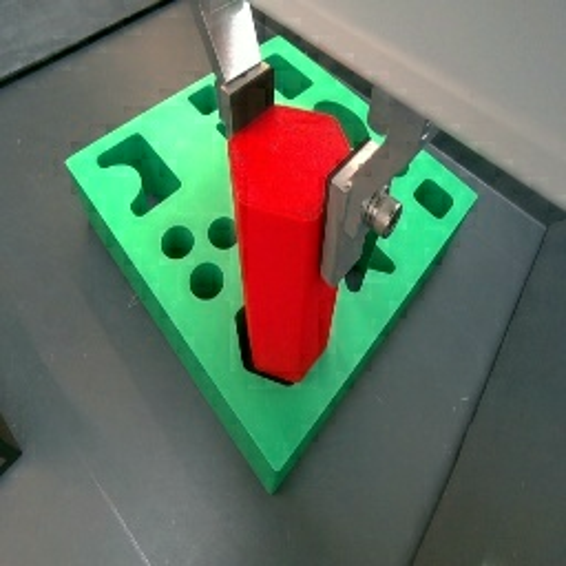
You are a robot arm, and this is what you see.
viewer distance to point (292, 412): 188 millimeters
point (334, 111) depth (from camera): 317 millimeters
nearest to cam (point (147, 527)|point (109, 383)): point (147, 527)
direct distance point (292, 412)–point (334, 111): 219 millimeters
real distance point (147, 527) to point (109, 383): 77 millimeters
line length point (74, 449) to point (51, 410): 28 millimeters
